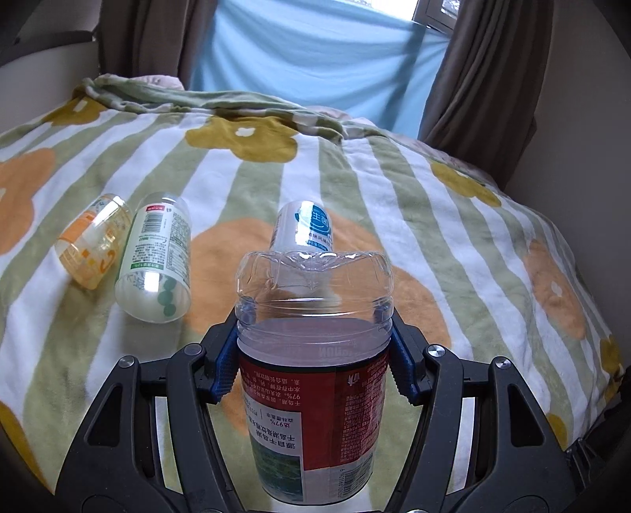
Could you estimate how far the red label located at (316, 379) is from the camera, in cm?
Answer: 6.7cm.
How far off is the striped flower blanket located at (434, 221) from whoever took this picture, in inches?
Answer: 15.9in.
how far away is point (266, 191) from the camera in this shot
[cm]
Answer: 34.6cm.
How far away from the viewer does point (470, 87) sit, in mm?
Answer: 744mm.
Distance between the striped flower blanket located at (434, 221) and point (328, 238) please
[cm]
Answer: 27.4cm.
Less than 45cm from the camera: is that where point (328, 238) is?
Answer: Yes.
